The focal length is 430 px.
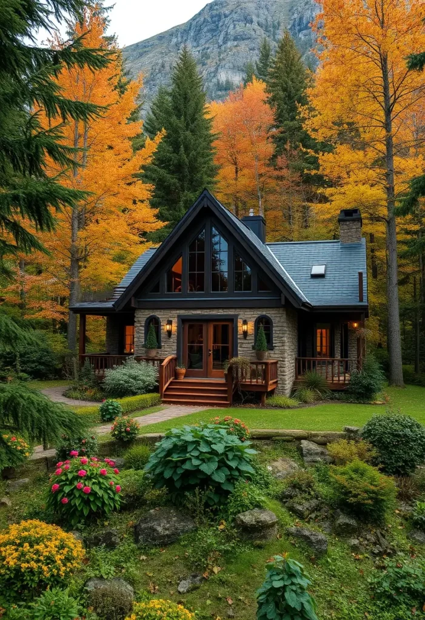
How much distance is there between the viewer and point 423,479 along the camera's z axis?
6.85 m

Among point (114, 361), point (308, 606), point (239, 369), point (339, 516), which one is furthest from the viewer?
point (114, 361)

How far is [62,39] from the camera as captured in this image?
16266 millimetres

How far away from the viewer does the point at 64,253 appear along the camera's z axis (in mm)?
18266

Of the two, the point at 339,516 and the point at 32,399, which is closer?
the point at 32,399

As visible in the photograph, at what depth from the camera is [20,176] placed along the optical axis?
502 cm

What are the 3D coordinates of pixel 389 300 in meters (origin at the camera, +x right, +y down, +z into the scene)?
(7.22, -0.38, 17.41)

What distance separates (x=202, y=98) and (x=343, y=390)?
21.4 meters

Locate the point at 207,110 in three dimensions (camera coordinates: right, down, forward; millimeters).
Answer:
(-382, -13976, 29844)

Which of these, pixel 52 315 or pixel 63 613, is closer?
pixel 63 613

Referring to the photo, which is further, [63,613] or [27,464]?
[27,464]

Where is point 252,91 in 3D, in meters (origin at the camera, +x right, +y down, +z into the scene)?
(2.79, -15.29, 29.75)

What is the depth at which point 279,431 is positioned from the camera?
812 cm

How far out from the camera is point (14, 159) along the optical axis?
439cm

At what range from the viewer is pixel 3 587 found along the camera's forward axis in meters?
4.18

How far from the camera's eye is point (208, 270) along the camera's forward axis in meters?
14.7

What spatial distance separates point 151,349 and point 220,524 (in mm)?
9646

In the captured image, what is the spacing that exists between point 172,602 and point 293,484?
9.03 feet

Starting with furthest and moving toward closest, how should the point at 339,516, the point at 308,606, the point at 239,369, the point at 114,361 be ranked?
the point at 114,361, the point at 239,369, the point at 339,516, the point at 308,606

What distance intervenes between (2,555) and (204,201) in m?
11.8

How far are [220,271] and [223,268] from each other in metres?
0.15

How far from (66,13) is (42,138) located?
2101mm

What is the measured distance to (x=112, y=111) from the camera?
17.5 meters
